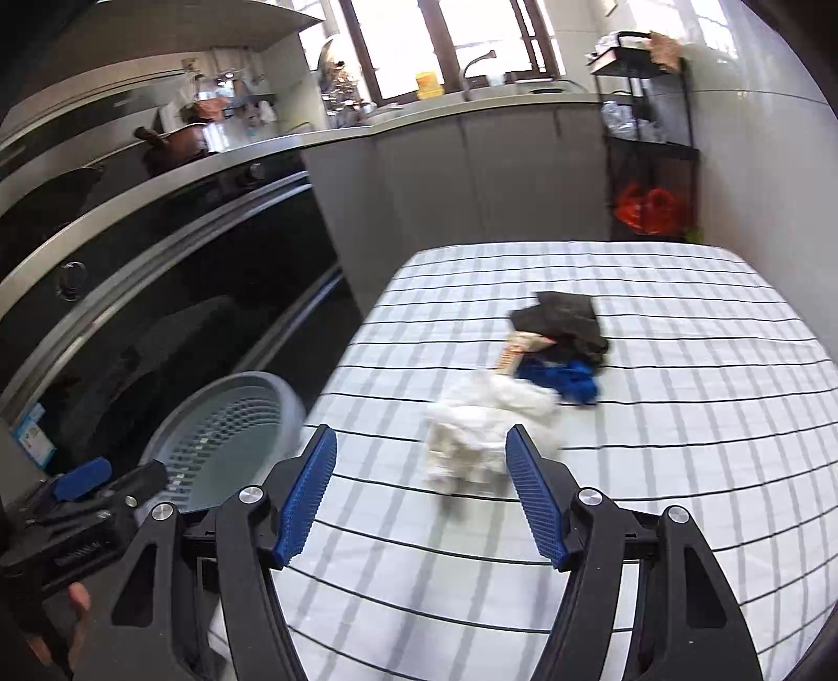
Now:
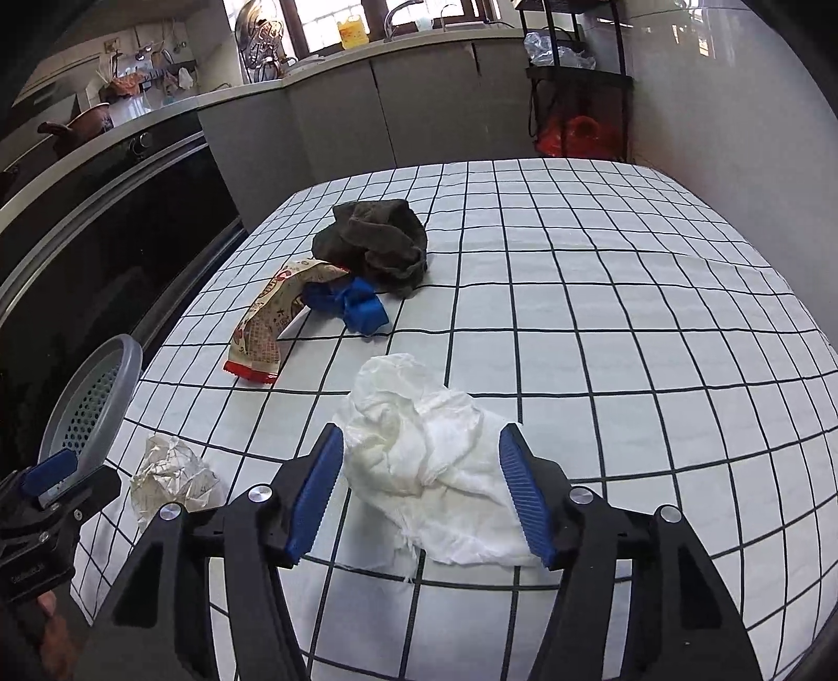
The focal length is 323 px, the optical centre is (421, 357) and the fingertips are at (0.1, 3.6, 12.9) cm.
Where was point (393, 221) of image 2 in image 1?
[592, 315]
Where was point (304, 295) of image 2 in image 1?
[523, 367]
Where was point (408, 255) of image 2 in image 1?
[600, 343]
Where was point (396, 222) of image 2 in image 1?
[593, 316]
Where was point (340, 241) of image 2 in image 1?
[547, 324]
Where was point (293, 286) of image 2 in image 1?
[519, 358]
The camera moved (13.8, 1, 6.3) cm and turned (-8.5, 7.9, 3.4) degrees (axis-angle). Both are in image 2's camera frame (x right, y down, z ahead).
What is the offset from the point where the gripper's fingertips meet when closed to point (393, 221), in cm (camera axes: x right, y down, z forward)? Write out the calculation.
Same point in image 1: (592, 315)
Lens distortion: too large to triangulate
Depth ≈ 22.0 cm
Right of the camera ≈ -2.0 cm
Down from the camera ≈ -9.9 cm
Offset = (right, down, depth) - fingertips = (-2.0, -9.9, 22.0) - (0.1, 3.6, 12.9) = (-2.1, -13.5, 9.1) cm
Is that point where the fingertips would close? no
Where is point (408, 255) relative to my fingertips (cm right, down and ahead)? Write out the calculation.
Same point in image 1: (600, 343)
Lens distortion: too large to triangulate
Depth ≈ 21.9 cm
Right of the camera ≈ -0.9 cm
Down from the camera ≈ -7.1 cm
Offset = (right, down, depth) - fingertips = (-0.9, -7.1, 21.9) - (0.1, 3.6, 12.9) = (-1.0, -10.7, 9.0) cm
Is that point where the fingertips would close? no
